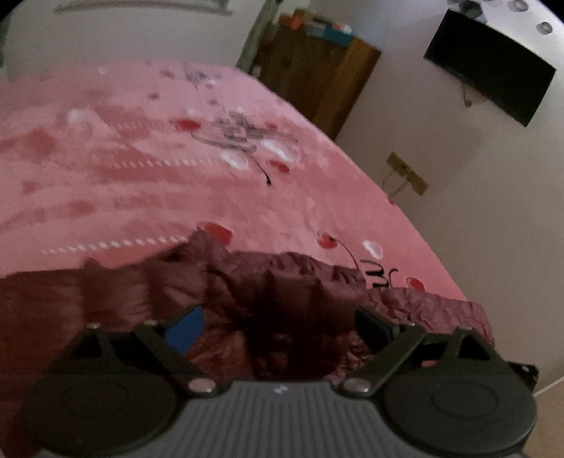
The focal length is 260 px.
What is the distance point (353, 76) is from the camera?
135.1 cm

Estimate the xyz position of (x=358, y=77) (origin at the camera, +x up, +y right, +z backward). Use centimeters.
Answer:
(106.2, 49.9, -136.4)

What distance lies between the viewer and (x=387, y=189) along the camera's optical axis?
150.5 centimetres

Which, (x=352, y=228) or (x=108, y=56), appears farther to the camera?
(x=108, y=56)

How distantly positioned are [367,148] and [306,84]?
0.591 meters

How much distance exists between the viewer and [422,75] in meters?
1.102

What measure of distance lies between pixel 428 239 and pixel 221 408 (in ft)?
5.119

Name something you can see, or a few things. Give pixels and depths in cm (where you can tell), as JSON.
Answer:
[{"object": "wooden cabinet", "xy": [316, 74], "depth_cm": 142.2}, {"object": "dark maroon puffer jacket", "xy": [282, 292]}, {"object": "pink printed bedspread", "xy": [148, 183], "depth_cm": 38.8}, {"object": "wall-mounted dark screen", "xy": [489, 67]}]

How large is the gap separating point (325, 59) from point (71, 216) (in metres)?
1.647

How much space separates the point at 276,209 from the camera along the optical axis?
0.455 metres

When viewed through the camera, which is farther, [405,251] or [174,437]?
[405,251]

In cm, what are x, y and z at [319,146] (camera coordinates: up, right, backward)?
(28.3, 11.4, -71.4)

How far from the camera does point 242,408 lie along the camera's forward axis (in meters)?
0.053

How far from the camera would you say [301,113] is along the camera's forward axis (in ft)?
5.269

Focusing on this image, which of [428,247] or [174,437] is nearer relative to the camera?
[174,437]

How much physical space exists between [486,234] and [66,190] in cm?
158.6

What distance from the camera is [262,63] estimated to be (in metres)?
1.794

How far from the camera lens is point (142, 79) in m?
0.719
